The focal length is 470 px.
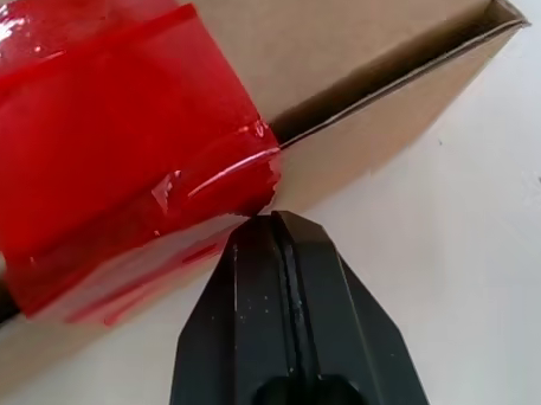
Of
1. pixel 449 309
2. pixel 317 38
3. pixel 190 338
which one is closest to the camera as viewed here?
pixel 190 338

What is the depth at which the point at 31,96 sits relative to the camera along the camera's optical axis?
0.07 metres

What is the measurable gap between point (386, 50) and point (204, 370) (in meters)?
0.06

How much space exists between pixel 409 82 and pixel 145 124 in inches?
1.92

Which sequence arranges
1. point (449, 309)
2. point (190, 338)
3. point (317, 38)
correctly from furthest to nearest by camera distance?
point (449, 309) → point (317, 38) → point (190, 338)

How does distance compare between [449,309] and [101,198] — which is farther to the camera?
[449,309]

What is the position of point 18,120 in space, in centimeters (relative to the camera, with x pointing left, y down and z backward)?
(3.8, -1.3, -6.9)

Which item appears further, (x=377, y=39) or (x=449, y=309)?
(x=449, y=309)

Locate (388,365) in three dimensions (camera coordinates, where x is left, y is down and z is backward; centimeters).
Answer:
(-1.5, 2.1, -6.2)

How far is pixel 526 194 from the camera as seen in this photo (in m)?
0.14

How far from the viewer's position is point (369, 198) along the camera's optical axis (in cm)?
13.9

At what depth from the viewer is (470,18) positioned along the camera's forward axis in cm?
9.1

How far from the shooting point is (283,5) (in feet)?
0.29

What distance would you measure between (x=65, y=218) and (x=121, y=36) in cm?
3.2

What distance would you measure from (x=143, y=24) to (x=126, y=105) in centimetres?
1.5

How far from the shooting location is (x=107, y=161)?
0.222 ft

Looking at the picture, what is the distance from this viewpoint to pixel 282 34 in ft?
0.28

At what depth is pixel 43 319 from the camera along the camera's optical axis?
2.83 inches

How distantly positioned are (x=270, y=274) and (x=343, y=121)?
31 millimetres

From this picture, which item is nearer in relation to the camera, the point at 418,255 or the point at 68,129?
the point at 68,129

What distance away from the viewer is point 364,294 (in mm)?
72

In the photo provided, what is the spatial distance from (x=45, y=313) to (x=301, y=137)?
0.162ft

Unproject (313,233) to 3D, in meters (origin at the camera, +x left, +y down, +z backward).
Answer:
(-0.007, 0.005, -0.081)
